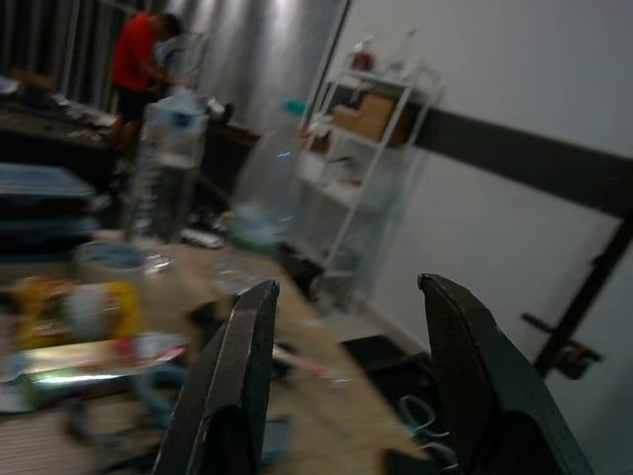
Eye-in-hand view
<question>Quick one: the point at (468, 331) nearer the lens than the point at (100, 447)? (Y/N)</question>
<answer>Y</answer>
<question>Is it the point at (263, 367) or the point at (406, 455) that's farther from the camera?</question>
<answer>The point at (406, 455)</answer>
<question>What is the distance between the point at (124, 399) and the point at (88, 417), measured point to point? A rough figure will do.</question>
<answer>Around 34 millimetres</answer>
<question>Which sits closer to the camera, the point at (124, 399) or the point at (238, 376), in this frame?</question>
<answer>The point at (238, 376)</answer>
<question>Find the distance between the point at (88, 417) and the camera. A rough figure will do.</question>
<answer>Around 344 millimetres</answer>
